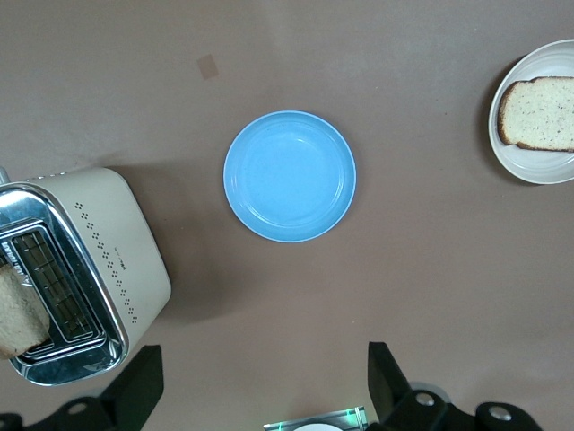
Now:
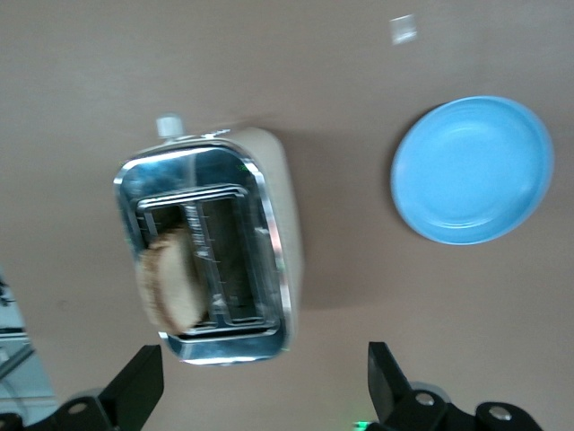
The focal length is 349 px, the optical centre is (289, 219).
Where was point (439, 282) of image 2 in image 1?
[298, 279]
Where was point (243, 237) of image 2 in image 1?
[59, 262]
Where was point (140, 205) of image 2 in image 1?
out of view
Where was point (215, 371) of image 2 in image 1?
hidden
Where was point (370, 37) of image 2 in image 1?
[182, 77]
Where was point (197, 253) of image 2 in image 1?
[24, 282]
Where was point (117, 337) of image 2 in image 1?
[21, 379]
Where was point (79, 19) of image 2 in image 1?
out of view
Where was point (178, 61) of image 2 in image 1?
[24, 120]
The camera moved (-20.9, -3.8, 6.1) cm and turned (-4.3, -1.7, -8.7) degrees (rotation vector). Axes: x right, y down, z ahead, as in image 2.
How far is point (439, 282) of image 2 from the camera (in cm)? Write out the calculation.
In image 1: (298, 279)
Lens distortion: small
Corrected for the turn = (298, 279) rotated by (4.3, 1.7, 8.7) degrees = (301, 254)
Parallax in x = 301 - 439 = -138 px
Pixels from centre = 301 - 289 = 12 px
Depth = (focal length × move right - pixels from centre × move ahead) / parallax = (349 × (-20.9) - 12 × 6.1) / (-138) = (-7294.1 - 73.2) / (-138) = -7367.3 / (-138) = 53.4 cm
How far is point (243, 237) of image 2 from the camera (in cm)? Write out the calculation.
In image 1: (59, 262)
Lens distortion: small
Corrected for the turn = (59, 262) rotated by (4.3, 1.7, 8.7) degrees = (72, 201)
Parallax in x = 72 - 243 = -171 px
Pixels from centre = 72 - 289 = -217 px
Depth = (focal length × move right - pixels from centre × move ahead) / parallax = (349 × (-20.9) - (-217) × 6.1) / (-171) = (-7294.1 - (-1323.7)) / (-171) = -5970.4 / (-171) = 34.9 cm
